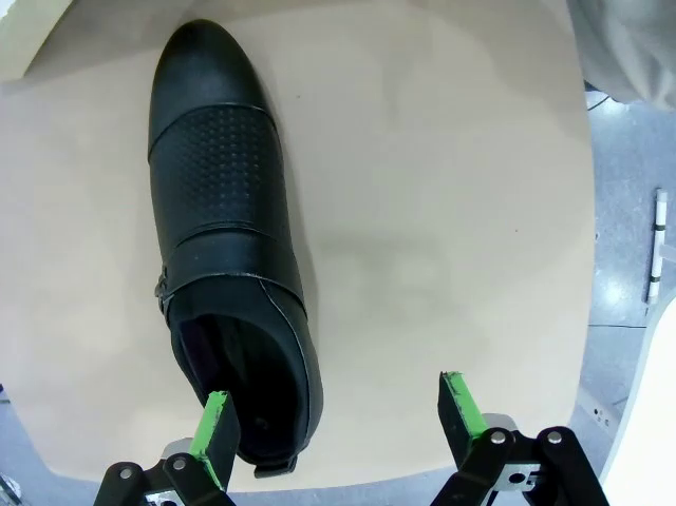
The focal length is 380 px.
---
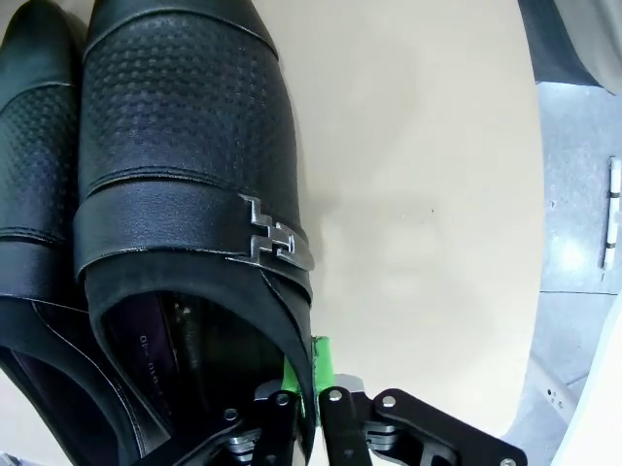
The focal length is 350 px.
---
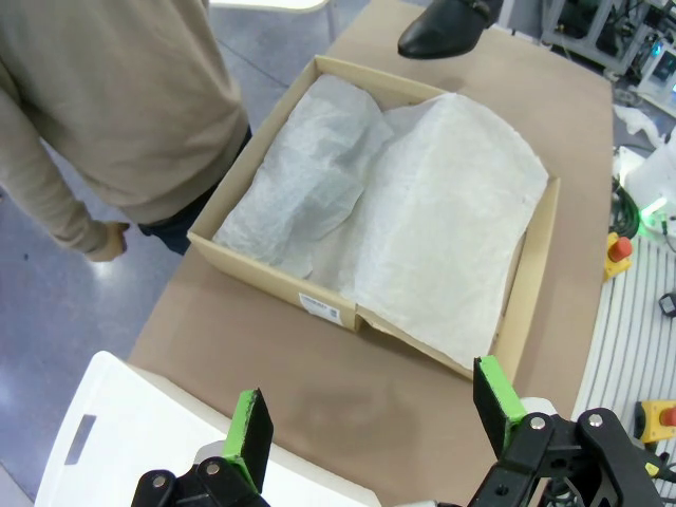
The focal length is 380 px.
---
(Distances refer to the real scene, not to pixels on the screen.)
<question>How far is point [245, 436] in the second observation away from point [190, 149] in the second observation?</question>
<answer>0.08 m</answer>
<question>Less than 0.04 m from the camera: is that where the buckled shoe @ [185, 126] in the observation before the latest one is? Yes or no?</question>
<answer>no</answer>
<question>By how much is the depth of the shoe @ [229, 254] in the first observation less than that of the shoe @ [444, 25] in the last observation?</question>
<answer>0.31 m</answer>
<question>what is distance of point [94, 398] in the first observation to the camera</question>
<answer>0.29 m</answer>
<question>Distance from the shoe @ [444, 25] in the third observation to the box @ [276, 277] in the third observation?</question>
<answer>0.43 m</answer>
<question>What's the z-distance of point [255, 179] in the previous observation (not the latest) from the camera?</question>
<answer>0.11 m</answer>
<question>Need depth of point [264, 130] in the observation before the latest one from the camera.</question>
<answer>0.11 m</answer>
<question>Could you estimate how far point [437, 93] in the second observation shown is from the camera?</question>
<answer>0.17 m</answer>
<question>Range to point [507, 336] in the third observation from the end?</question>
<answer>0.29 m</answer>
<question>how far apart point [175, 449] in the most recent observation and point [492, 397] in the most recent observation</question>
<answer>0.46 m</answer>
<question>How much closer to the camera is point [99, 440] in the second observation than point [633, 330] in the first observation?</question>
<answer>1.16 m</answer>
